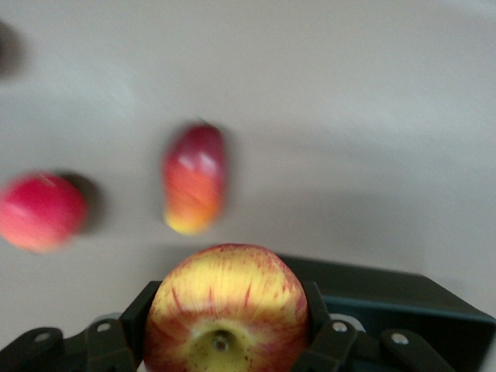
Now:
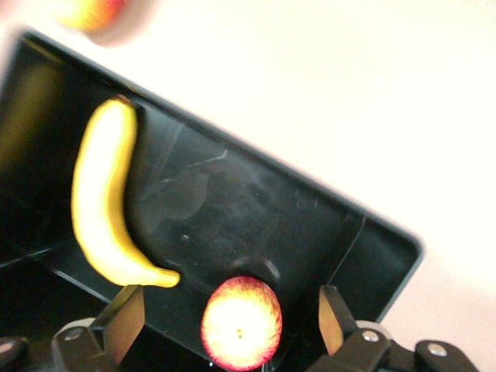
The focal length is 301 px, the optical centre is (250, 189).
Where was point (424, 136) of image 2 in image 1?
[453, 216]
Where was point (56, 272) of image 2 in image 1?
out of view
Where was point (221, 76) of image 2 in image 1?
[305, 219]
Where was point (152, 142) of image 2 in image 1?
hidden
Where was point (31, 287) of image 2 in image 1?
out of view
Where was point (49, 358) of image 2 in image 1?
on the gripper
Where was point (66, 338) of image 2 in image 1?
on the gripper
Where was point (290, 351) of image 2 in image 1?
out of view
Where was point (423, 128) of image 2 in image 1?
[451, 211]
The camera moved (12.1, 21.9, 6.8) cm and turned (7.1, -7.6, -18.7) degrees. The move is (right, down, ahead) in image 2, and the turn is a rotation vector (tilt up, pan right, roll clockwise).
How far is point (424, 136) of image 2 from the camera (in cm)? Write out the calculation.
Match in image 1: (453, 216)
Lens distortion: small
With the camera's turn undone = (453, 216) rotated by (-7.1, 7.6, 18.7) degrees = (496, 339)
Parallax in y = 339 - 136 = 203 px
Pixels from centre = 339 - 189 = 150 px
Depth = (focal length * move down - pixels from centre * move ahead) / parallax = (301 * 21.9 - 150 * 6.8) / 203 = (6591.9 - 1020) / 203 = 5571.9 / 203 = 27.4 cm
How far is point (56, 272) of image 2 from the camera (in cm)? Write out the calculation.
Match in image 1: out of view, so can't triangulate
Depth by eye: about 32.9 cm
